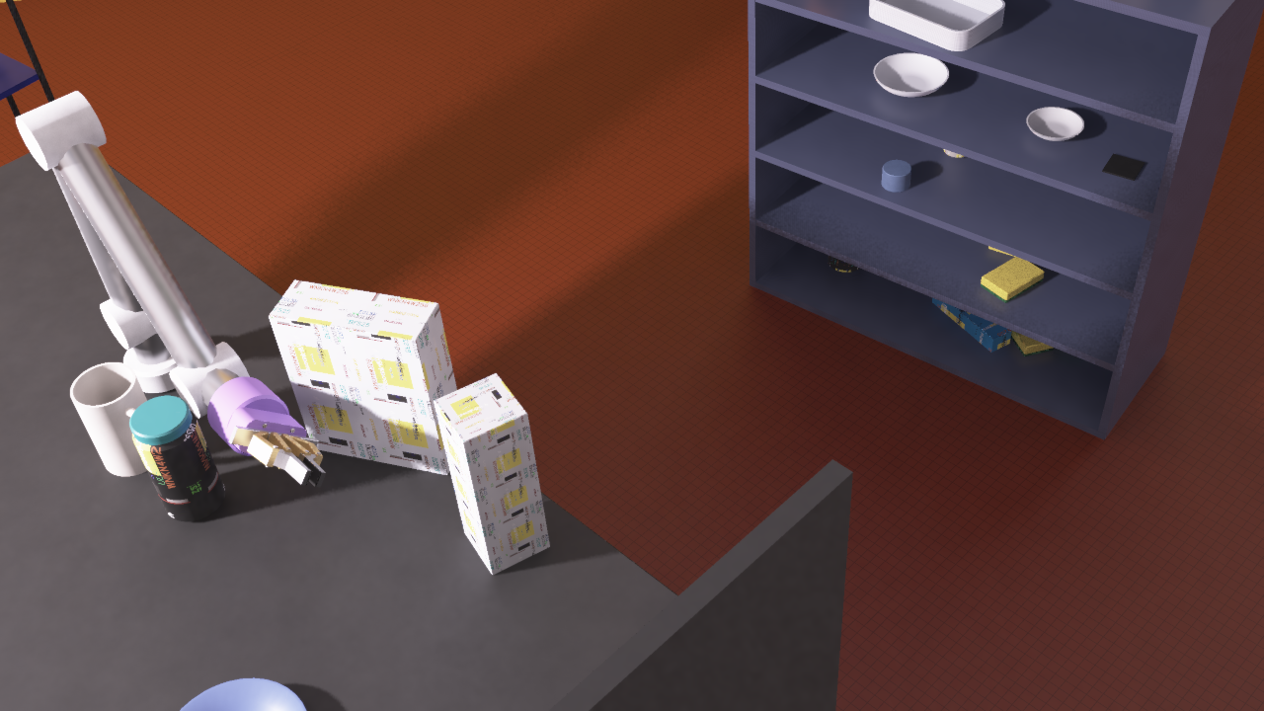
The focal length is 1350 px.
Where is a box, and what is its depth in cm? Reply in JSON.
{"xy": [494, 472], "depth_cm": 131.1}
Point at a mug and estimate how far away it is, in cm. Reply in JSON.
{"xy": [112, 415], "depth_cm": 147.4}
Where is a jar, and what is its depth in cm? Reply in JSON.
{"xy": [177, 458], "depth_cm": 141.2}
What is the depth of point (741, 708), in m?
1.106
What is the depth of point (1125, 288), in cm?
238.7
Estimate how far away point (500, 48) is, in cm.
382.4
